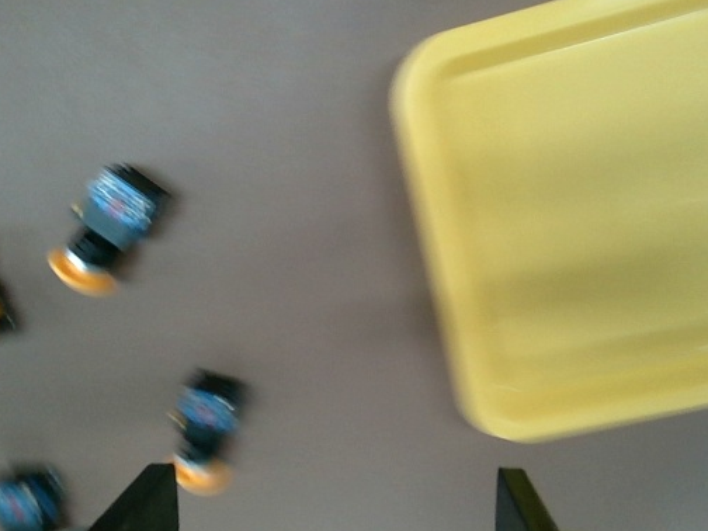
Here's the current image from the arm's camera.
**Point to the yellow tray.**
[628, 195]

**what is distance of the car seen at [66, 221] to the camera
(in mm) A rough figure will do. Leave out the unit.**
not visible

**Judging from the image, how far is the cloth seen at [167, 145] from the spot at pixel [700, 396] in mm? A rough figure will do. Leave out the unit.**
not in this picture

